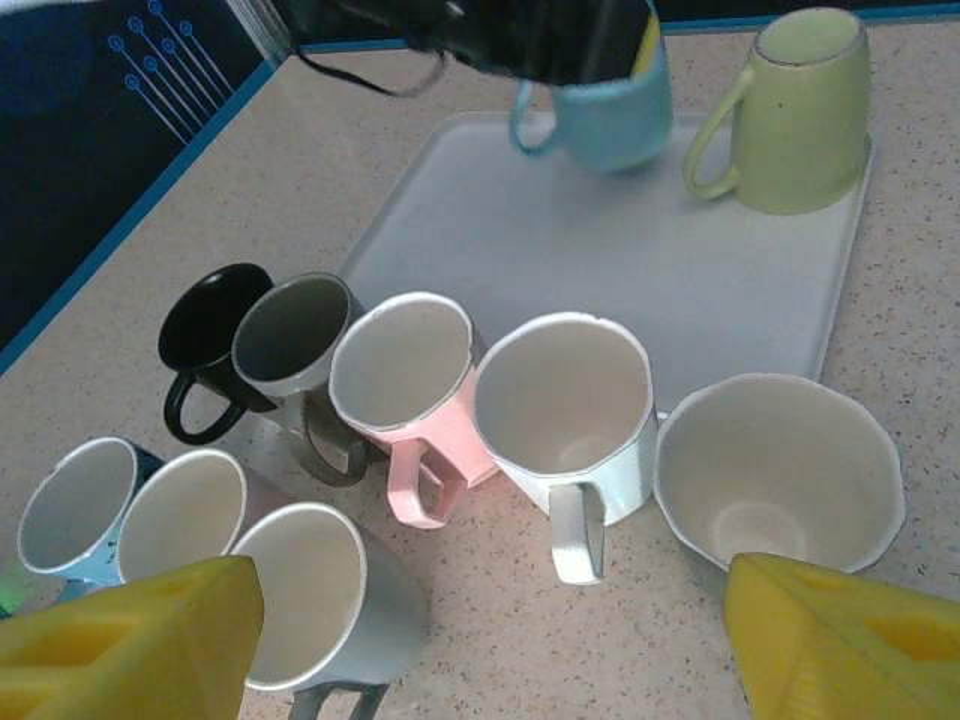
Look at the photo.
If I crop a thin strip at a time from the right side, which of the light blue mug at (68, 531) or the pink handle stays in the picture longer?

The light blue mug.

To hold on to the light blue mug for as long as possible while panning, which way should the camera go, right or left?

Left.

